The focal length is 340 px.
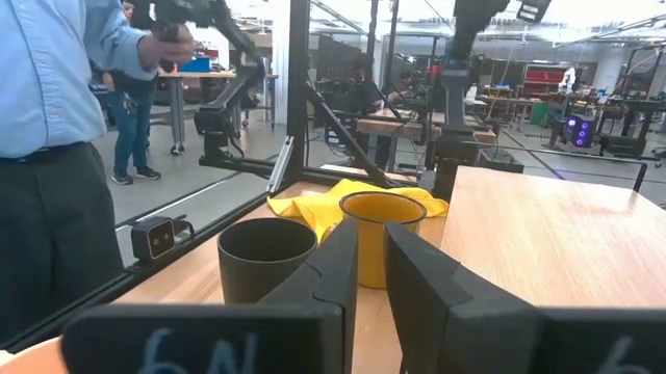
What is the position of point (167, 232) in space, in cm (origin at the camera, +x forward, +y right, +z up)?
(45.4, -22.1, -5.9)

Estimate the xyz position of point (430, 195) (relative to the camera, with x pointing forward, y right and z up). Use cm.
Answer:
(69.2, 20.2, -1.5)

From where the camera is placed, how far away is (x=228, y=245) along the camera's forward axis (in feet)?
0.883

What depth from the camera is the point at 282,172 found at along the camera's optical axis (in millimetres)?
786

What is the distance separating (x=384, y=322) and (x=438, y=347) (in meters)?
0.328

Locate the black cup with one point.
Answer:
(264,259)

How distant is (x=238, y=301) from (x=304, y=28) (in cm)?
65.1

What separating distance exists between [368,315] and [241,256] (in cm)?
17.3

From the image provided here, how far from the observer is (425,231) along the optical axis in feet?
1.978

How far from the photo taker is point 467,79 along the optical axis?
0.815m

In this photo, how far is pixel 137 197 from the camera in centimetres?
315.8

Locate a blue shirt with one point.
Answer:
(52, 124)

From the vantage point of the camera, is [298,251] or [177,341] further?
[298,251]

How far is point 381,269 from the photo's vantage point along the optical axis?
0.419 metres

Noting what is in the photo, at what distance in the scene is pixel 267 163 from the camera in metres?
0.906

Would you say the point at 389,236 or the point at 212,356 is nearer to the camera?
the point at 212,356

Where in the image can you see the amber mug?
[380,234]

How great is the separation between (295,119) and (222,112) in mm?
223

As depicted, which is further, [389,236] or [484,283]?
[389,236]

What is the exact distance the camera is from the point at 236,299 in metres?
0.242
